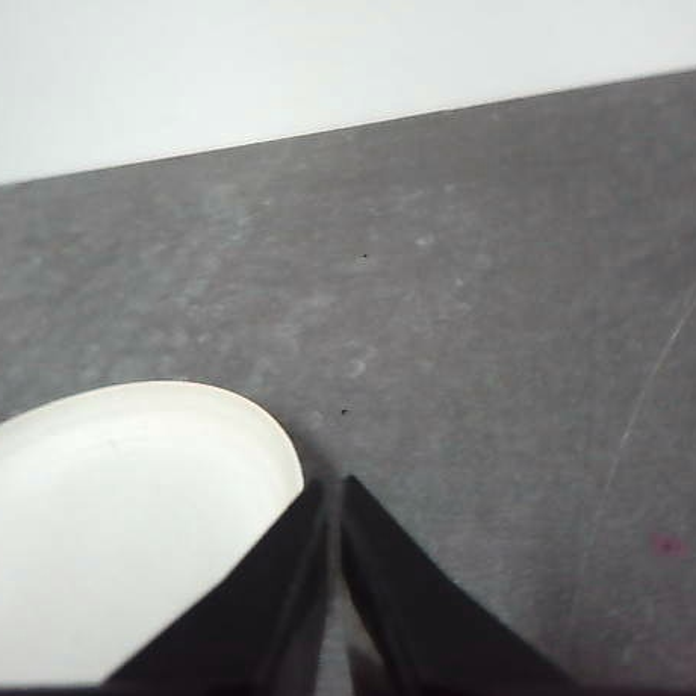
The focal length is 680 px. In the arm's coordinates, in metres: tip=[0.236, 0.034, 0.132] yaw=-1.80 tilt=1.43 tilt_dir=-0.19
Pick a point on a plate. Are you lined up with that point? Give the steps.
Plate: pixel (77, 543)
Spot straight below the gripper: below the picture
Error right in the picture ~ -0.144 m
Error up in the picture ~ 0.123 m
Picture right, in the arm's axes = (cos(yaw), sin(yaw)) = (cos(-1.80), sin(-1.80)) = (-0.227, -0.974)
Picture up, in the arm's axes = (-sin(yaw), cos(yaw)) = (0.974, -0.227)
Move = error right * picture right + error up * picture up = -0.144 * (-0.227, -0.974) + 0.123 * (0.974, -0.227) = (0.152, 0.112) m
Target = tip + move = (0.236, 0.034) + (0.152, 0.112) = (0.388, 0.146) m
Length of the move = sqrt(0.152**2 + 0.112**2) = 0.189 m
Lined up (within 0.02 m)? 0.189 >= 0.02, so no
